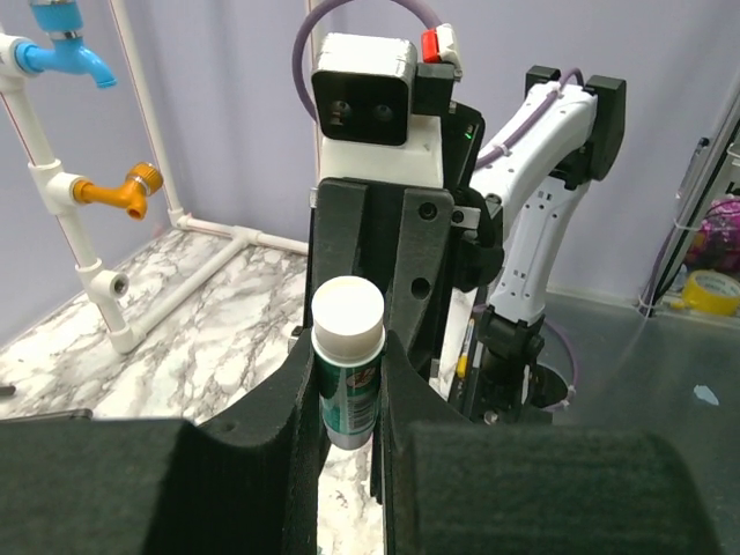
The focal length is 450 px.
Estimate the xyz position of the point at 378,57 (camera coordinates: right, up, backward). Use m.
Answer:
(0.002, 0.090, -0.179)

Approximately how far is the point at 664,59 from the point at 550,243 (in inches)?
14.69

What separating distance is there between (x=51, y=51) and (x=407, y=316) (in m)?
0.49

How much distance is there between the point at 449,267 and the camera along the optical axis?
215 millimetres

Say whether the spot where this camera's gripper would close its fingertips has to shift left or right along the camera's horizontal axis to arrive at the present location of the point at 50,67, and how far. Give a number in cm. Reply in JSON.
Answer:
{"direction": "left", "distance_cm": 32.0}

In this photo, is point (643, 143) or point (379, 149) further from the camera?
point (643, 143)

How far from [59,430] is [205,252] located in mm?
1008

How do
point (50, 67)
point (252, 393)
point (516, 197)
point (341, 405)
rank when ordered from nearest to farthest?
1. point (252, 393)
2. point (341, 405)
3. point (516, 197)
4. point (50, 67)

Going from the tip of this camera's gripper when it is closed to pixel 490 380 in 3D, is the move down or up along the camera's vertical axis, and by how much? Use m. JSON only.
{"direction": "down", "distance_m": 0.131}

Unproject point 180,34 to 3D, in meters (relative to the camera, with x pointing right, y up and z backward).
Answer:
(-0.373, 0.481, -0.867)

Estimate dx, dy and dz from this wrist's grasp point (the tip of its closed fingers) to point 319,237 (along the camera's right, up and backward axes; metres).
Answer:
(-0.016, 0.038, -0.044)

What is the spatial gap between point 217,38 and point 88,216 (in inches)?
16.35

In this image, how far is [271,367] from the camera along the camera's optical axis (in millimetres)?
721

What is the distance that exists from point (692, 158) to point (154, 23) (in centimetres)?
99.5

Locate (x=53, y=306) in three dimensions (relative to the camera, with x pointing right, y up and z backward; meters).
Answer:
(-0.581, -0.043, -0.813)

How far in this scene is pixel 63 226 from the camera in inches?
22.81

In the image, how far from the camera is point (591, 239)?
0.85 meters

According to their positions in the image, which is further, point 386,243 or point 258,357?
point 258,357

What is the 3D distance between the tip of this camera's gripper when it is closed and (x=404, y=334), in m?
0.04

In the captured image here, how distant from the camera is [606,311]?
85.6 centimetres

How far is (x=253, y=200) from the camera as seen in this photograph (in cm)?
105.4

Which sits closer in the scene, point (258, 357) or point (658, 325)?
point (258, 357)

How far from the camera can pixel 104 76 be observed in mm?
446

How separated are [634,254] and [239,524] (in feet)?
3.06

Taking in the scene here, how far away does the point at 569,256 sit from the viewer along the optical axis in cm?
88.2

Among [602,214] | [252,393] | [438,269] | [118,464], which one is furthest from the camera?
[602,214]

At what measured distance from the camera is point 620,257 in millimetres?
851
